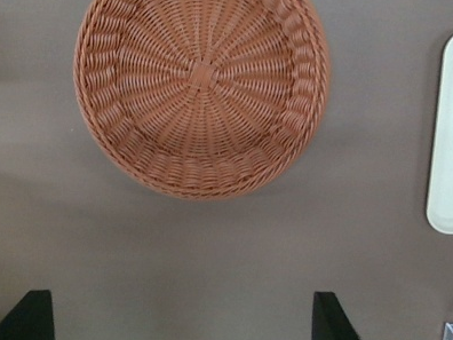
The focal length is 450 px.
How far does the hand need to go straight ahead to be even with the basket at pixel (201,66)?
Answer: 40.1 cm.
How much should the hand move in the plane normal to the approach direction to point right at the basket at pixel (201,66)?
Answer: Left 0.7 cm, up 9.6 cm.
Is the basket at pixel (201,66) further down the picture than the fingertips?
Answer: No.
